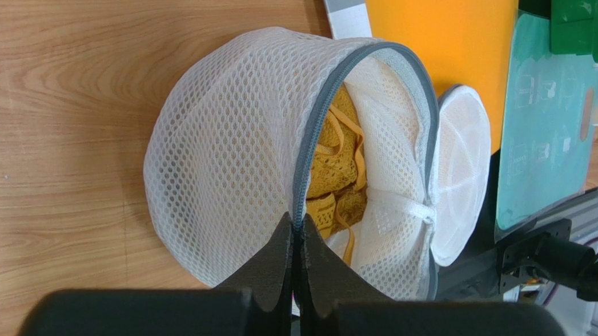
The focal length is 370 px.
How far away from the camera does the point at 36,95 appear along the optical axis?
7.59 inches

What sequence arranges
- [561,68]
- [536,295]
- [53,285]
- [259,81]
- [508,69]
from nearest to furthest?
[259,81] < [53,285] < [508,69] < [561,68] < [536,295]

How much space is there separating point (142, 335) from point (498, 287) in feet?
1.86

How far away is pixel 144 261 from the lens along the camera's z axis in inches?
9.38

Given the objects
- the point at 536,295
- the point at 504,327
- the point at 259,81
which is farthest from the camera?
the point at 536,295

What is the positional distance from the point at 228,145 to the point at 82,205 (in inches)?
4.47

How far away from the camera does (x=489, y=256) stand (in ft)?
1.55

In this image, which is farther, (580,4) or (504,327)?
(580,4)

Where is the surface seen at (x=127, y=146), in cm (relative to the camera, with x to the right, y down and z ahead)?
(-10.3, -1.3, 22.1)

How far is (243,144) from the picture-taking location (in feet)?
0.51

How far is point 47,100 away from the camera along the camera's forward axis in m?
0.20

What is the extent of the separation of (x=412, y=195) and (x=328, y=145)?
0.06 meters

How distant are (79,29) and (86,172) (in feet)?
0.26

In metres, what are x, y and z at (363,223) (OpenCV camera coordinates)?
(0.044, 0.038, 0.254)

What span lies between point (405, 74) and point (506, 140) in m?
0.30

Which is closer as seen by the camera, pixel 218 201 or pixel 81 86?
pixel 218 201

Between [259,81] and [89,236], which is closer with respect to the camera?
[259,81]

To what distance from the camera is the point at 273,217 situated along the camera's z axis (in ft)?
0.50

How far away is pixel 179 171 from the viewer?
180mm

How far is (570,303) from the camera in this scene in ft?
2.18

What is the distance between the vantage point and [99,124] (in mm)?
211

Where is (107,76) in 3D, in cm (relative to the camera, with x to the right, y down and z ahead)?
(-10.8, -5.2, 20.9)

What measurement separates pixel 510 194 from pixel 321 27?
0.33 metres
